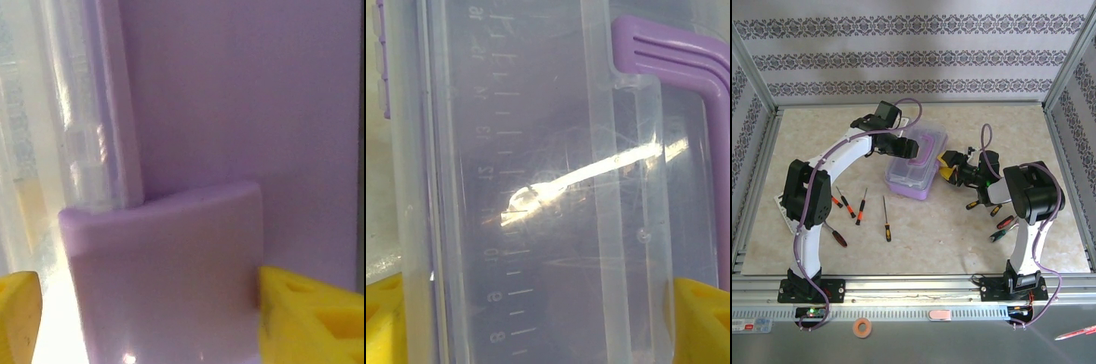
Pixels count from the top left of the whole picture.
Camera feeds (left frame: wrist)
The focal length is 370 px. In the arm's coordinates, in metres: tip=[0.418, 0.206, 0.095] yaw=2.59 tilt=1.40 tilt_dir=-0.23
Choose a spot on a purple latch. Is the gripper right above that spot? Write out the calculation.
Purple latch: pixel (161, 282)
Where the gripper would land: (303, 259)
Offset right in the picture ≈ 0.004 m
Offset up in the picture ≈ 0.009 m, ignoring height (the point only appears below the landing spot because of the viewpoint)
Picture right, in the arm's axes = (cos(yaw), sin(yaw)) = (cos(2.59), sin(2.59)) = (-0.852, 0.524)
Picture up, in the arm's axes = (-sin(yaw), cos(yaw)) = (-0.524, -0.852)
Move = offset right * picture right + offset up * picture up = 0.004 * (-0.852, 0.524) + 0.009 * (-0.524, -0.852) = (-0.008, -0.006) m
Target = tip + move = (0.418, 0.206) + (-0.008, -0.006) = (0.410, 0.200) m
Distance to move = sqrt((-0.008)^2 + (-0.006)^2) = 0.010 m
Lined up (within 0.02 m)? 0.010 < 0.02, so yes
